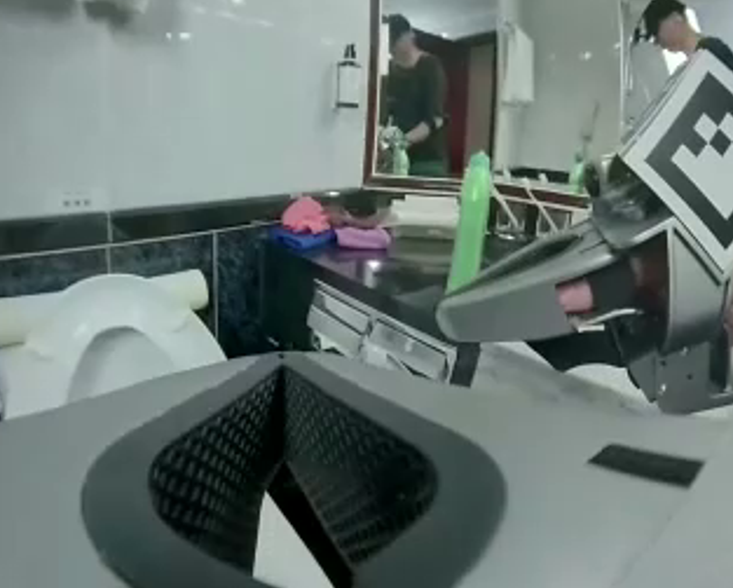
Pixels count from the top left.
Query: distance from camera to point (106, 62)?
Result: 39.0 cm
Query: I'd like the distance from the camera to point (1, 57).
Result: 26.2 cm
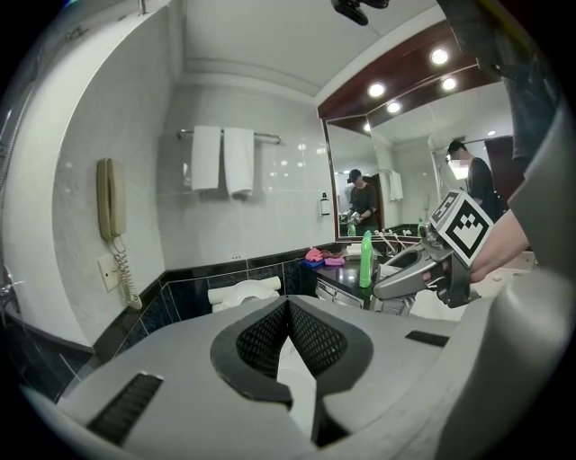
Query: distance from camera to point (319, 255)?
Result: 88.8 cm
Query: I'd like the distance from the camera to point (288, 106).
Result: 85.5 cm
